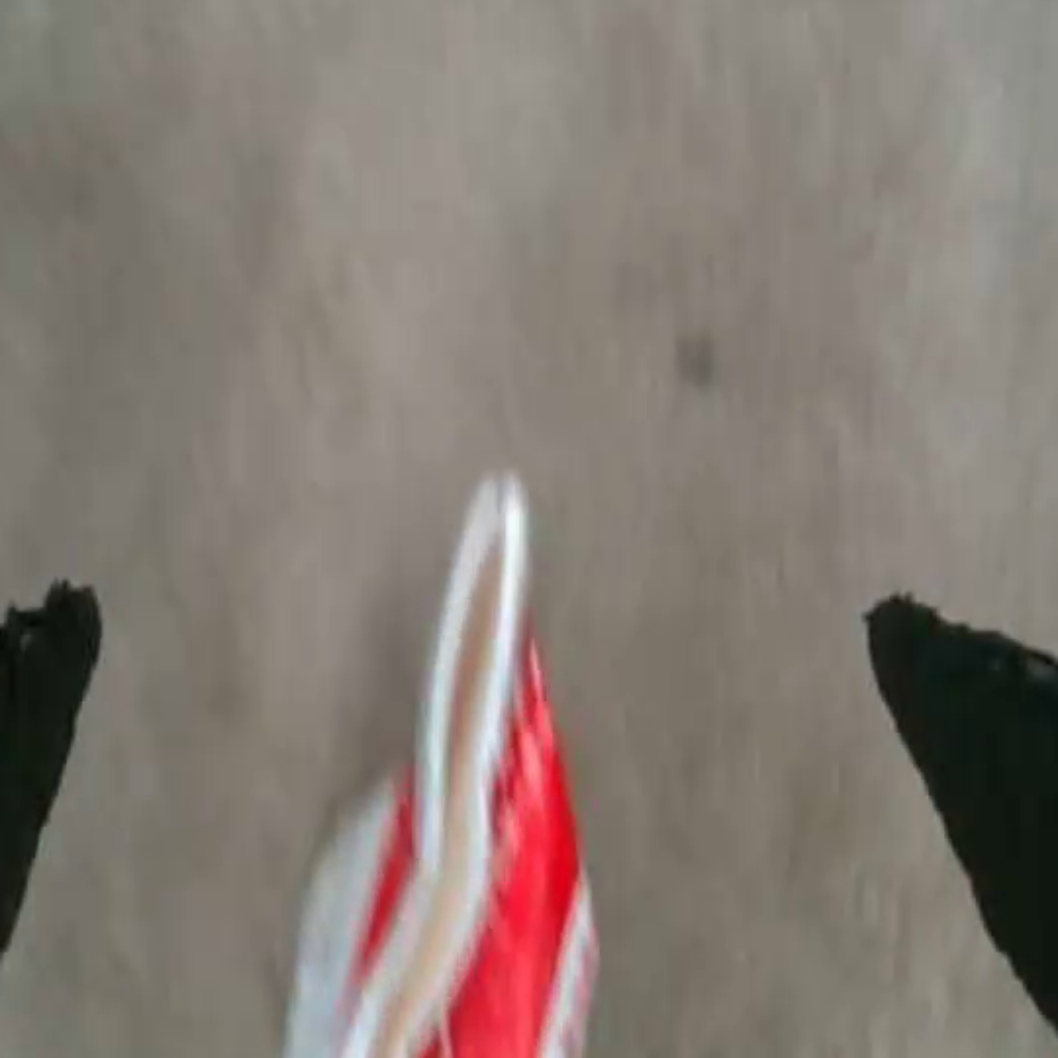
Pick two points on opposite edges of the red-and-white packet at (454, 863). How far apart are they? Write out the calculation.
Physical size ≈ 7.1 cm
Endpoints: (328, 851), (583, 876)
Size in the image = √((583 - 328)² + (876 - 851)²) = 256 px
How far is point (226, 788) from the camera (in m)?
0.28
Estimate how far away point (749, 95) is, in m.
0.31
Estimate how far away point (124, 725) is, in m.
0.29
